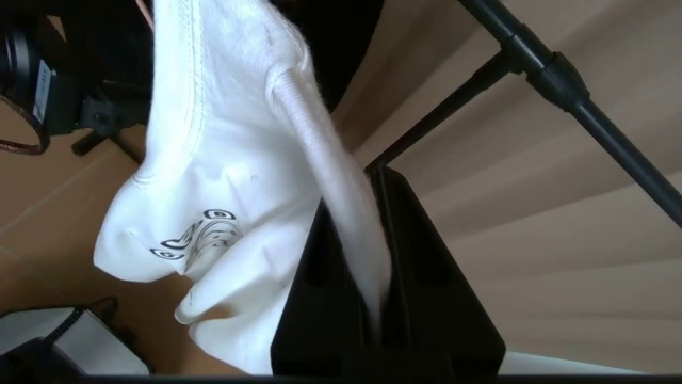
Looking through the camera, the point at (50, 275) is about 105.7 centimetres away.
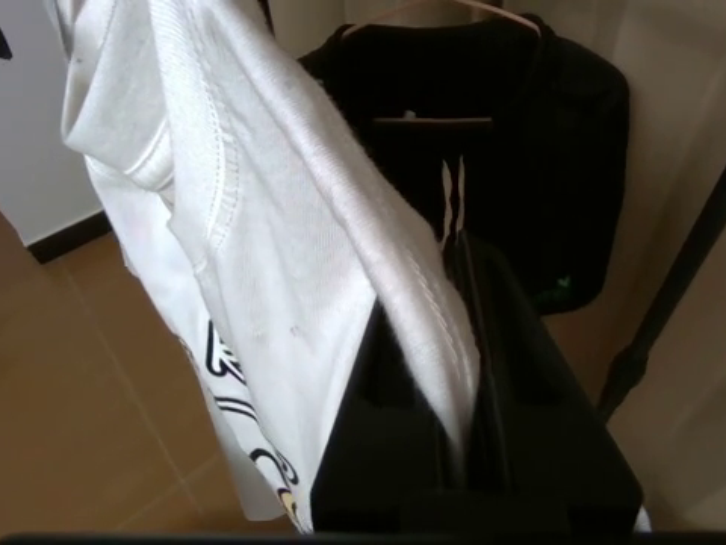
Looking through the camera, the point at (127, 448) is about 143.4 centimetres away.
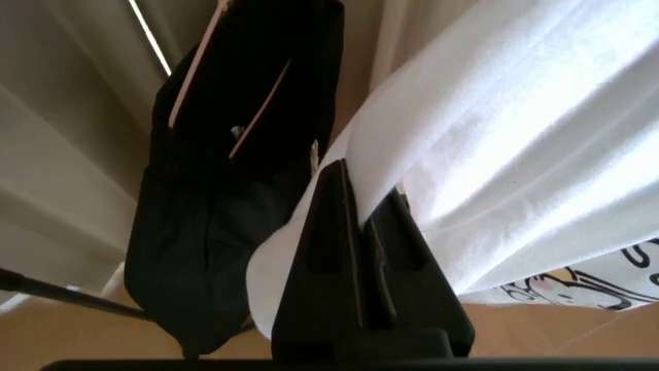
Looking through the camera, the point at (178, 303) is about 34.4 centimetres away.
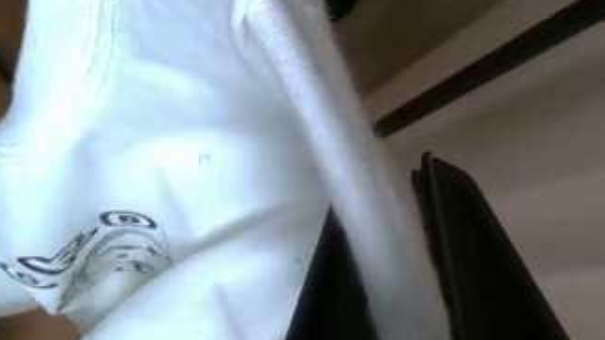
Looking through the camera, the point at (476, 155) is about 86.3 centimetres away.
